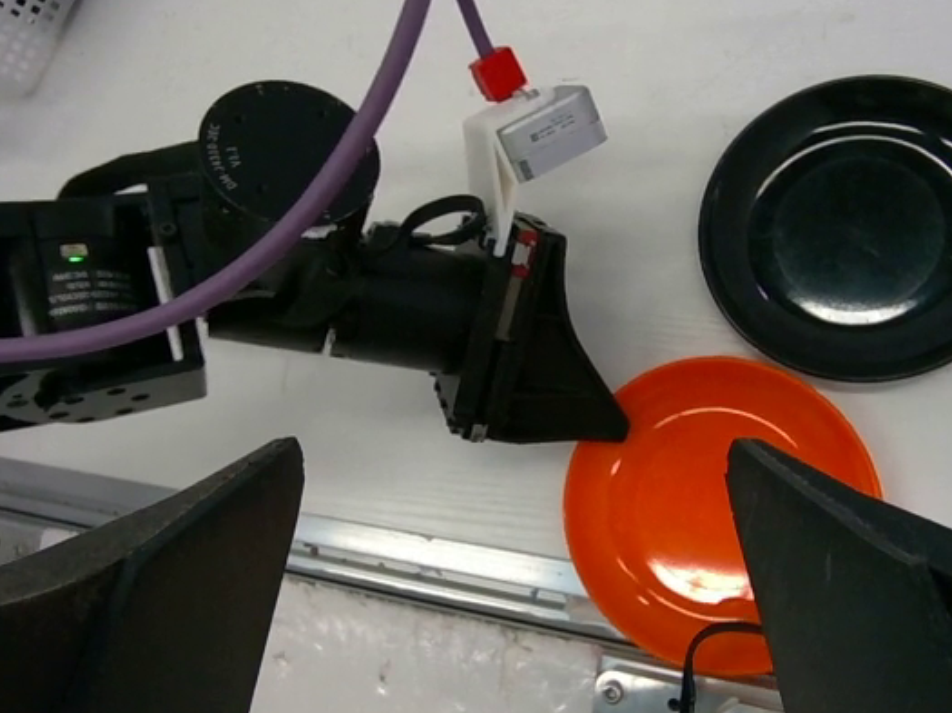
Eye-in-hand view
### Moving forward 400 millimeters along where it's aimed, does the hand stay short of the black plate at 869,227? Return a boolean.
False

### How far sideways must you move the gripper to be aligned with the black plate at 869,227, in mm? A rough figure will do.
172 millimeters right

